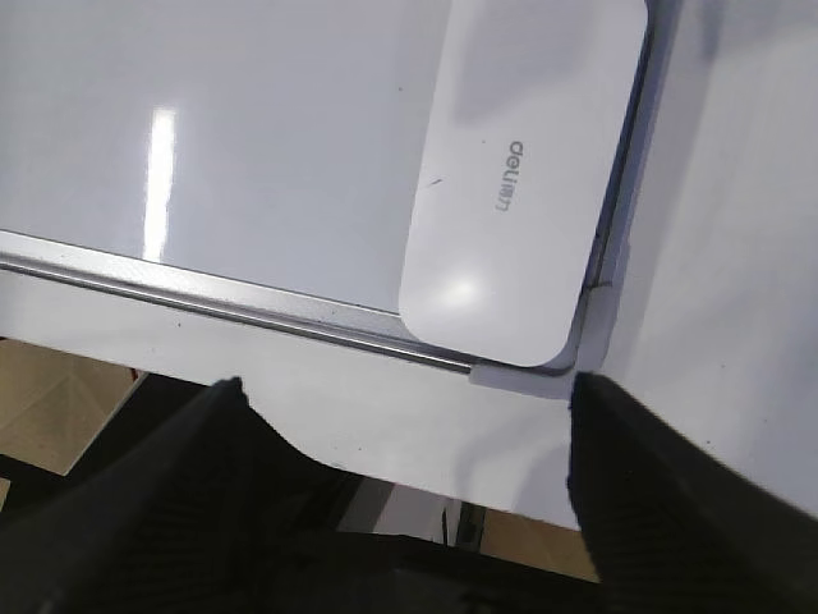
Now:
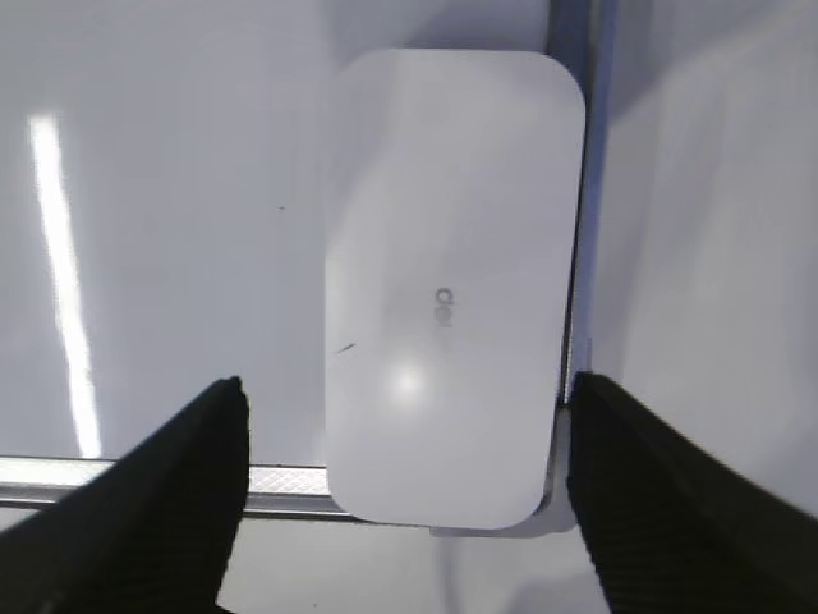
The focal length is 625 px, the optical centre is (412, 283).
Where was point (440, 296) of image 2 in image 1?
[513, 147]
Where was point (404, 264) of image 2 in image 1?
[491, 120]
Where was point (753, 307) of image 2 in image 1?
[773, 232]
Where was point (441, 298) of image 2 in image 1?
[514, 149]
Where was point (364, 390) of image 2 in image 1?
[442, 221]
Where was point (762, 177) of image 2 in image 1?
[792, 119]
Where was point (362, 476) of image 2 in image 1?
[427, 296]
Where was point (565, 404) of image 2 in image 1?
[596, 286]
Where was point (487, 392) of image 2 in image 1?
[537, 234]
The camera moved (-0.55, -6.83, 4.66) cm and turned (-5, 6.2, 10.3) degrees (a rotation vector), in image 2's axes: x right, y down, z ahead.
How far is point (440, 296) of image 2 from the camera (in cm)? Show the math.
Same point in image 1: (513, 147)
Lens distortion: small
Corrected for the turn = (513, 147) rotated by (5, -6.2, -10.3) degrees = (415, 80)
Disparity in y = 80 - 296 = -216 px
Pixels from centre = 80 - 283 = -203 px
Depth = (focal length * move down - pixels from centre * move ahead) / disparity = (625 * (-6.83) - (-203) * 4.66) / (-216) = (-4268.75 - (-945.98)) / (-216) = -3322.77 / (-216) = 15.4 cm
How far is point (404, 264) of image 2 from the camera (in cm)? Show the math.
Same point in image 1: (491, 120)
Lens distortion: small
Corrected for the turn = (491, 120) rotated by (5, -6.2, -10.3) degrees = (389, 56)
Disparity in y = 56 - 264 = -208 px
Pixels from centre = 56 - 283 = -227 px
Depth = (focal length * move down - pixels from centre * move ahead) / disparity = (625 * (-6.83) - (-227) * 4.66) / (-208) = (-4268.75 - (-1057.82)) / (-208) = -3210.93 / (-208) = 15.4 cm
